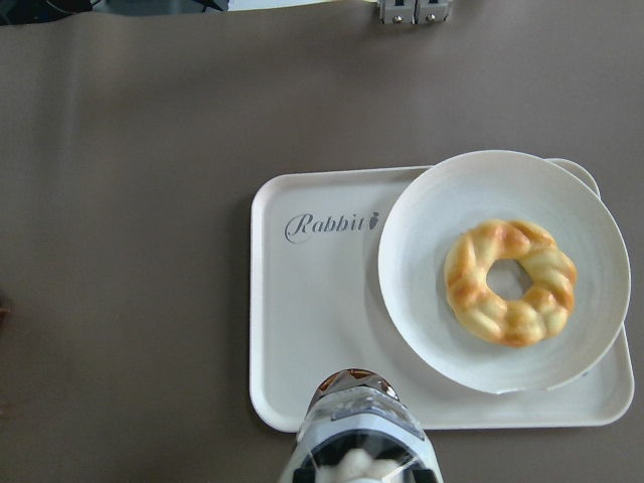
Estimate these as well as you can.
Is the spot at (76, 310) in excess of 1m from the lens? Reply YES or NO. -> NO
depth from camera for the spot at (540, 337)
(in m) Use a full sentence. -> From where the picture was taken, the spot at (540, 337) is about 0.362m away.
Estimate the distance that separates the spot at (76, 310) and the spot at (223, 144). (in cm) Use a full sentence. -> distance from the spot at (76, 310) to the spot at (223, 144) is roughly 20.9cm
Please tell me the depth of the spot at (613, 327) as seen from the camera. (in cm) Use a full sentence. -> From where the picture was taken, the spot at (613, 327) is about 36.0cm away.
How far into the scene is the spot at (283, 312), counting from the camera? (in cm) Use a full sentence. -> The estimated depth of the spot at (283, 312) from the camera is 41.1cm.
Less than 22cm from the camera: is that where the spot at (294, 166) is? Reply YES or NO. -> NO
